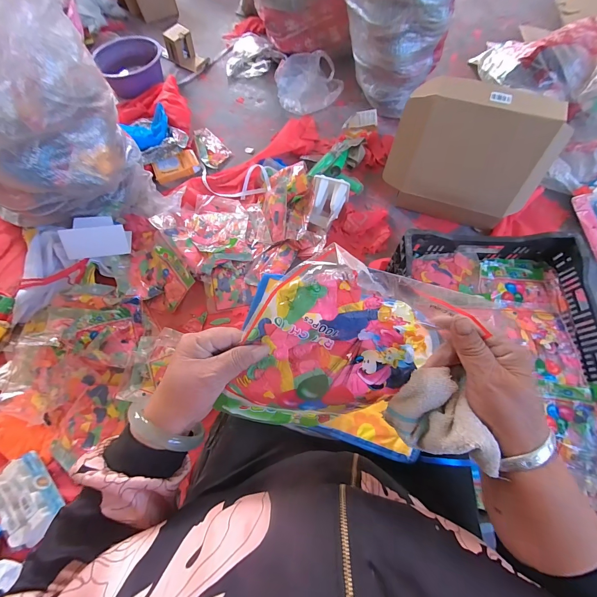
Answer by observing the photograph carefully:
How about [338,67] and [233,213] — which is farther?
[338,67]

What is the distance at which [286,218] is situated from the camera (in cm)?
93.3

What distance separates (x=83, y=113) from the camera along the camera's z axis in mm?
740

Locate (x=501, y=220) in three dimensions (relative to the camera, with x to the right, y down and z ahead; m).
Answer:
(0.651, -0.251, 0.943)

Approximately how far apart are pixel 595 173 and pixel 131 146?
160.0 cm

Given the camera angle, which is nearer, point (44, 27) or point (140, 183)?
point (44, 27)

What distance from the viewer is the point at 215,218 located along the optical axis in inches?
39.50

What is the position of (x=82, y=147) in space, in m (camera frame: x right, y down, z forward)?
(-0.565, -0.393, 0.767)

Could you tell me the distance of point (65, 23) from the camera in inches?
25.99

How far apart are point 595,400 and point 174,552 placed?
80.2 centimetres

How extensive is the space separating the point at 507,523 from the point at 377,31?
4.448ft

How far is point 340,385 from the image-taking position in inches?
10.79

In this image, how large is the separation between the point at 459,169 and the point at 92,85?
1.037 metres

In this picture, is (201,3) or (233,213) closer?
(233,213)

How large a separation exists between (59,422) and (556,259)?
1368mm

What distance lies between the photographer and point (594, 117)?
1090 mm

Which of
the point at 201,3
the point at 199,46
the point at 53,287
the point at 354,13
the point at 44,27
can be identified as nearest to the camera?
the point at 44,27

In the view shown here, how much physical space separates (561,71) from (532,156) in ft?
2.175

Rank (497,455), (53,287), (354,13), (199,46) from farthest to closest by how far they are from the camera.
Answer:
(199,46) > (354,13) > (53,287) > (497,455)

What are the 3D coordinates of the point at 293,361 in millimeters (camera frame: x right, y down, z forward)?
(-4, 59, 276)

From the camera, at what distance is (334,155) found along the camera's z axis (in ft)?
3.387

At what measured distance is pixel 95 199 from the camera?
90.7cm

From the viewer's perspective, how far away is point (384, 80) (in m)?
1.101
